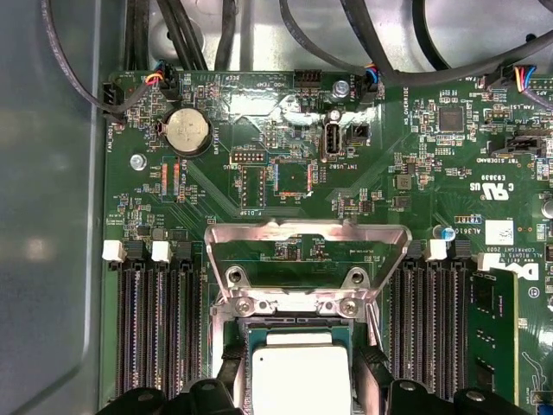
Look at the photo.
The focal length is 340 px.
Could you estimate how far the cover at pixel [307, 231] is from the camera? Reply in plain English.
The distance between the lens and the cover at pixel [307, 231] is 16cm.
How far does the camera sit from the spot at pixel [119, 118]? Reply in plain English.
The spot at pixel [119, 118] appears at a camera distance of 16cm.
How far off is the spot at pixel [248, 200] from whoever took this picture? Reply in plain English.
Along the camera's viewing axis, the spot at pixel [248, 200] is 16cm out.
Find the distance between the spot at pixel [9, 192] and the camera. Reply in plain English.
From where the picture was taken, the spot at pixel [9, 192] is about 11cm away.
